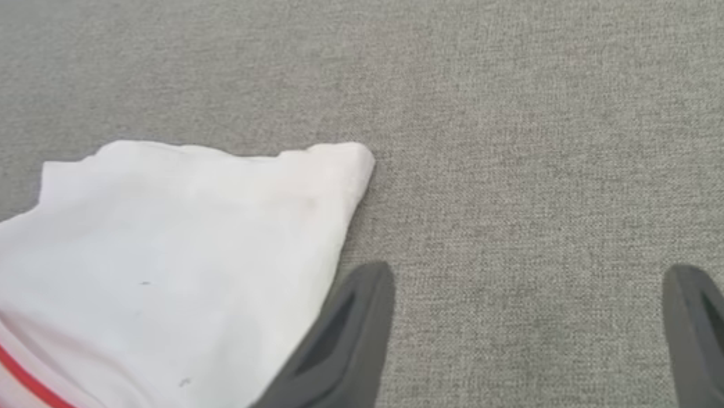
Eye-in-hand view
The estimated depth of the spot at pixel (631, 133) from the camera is nineteen centimetres.
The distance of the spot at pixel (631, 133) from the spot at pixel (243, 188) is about twelve centimetres.
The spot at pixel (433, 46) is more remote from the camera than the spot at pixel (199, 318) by four centimetres.
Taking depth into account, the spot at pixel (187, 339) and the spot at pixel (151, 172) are six centimetres apart.
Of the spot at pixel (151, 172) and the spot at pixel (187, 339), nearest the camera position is the spot at pixel (187, 339).
